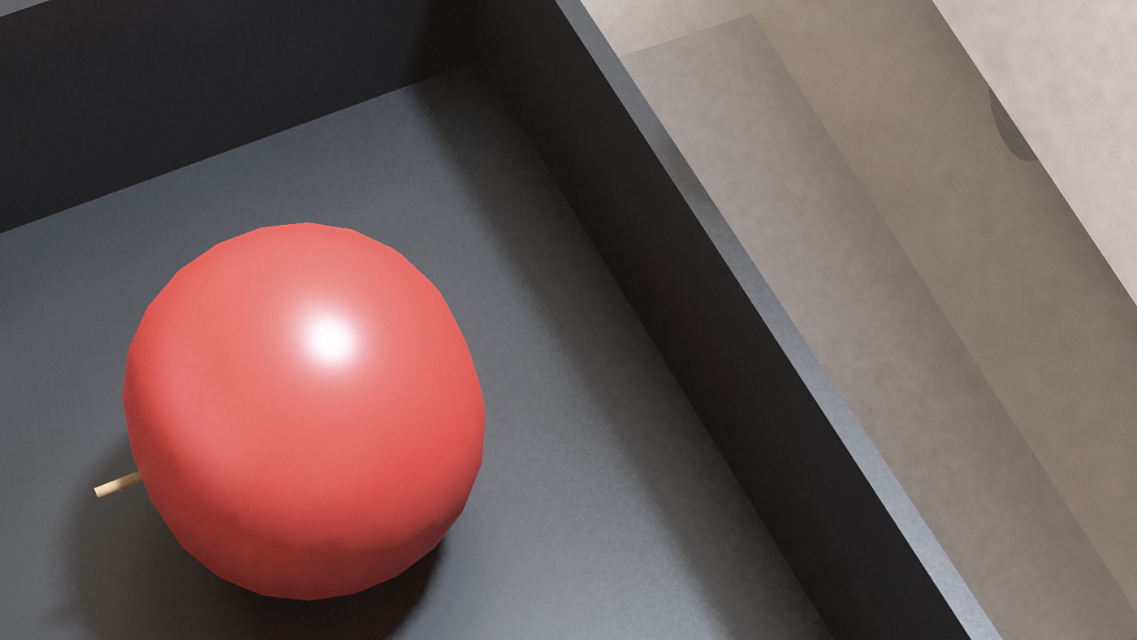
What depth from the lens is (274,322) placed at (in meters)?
0.43

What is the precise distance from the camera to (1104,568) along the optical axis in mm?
491

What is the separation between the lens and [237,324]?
1.428ft

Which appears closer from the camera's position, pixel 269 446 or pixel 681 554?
pixel 269 446

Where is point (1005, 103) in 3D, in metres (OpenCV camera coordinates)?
(0.086, -0.043, 0.423)

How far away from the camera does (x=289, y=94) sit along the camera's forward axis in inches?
22.14

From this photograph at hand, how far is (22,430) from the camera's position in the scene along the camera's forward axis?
518 millimetres

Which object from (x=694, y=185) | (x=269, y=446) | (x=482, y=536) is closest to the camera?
(x=269, y=446)

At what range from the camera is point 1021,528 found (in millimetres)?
498

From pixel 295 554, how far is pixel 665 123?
0.18m

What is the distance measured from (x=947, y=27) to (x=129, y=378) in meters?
0.26

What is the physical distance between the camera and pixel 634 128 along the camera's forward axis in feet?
1.57

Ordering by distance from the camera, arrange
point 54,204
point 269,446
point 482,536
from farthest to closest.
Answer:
point 54,204 → point 482,536 → point 269,446

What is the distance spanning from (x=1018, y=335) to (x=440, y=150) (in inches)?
6.19

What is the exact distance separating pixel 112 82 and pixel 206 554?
0.14 meters

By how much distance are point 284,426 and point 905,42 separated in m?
0.24

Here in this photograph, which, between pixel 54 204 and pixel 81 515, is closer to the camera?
pixel 81 515

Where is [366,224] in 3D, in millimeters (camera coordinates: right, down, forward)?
(-52, -25, 552)

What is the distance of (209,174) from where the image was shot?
0.56 meters

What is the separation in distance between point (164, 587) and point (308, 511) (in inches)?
2.90

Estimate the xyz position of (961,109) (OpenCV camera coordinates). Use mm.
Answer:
(105, -57, 574)

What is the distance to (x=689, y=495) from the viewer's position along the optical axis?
503mm
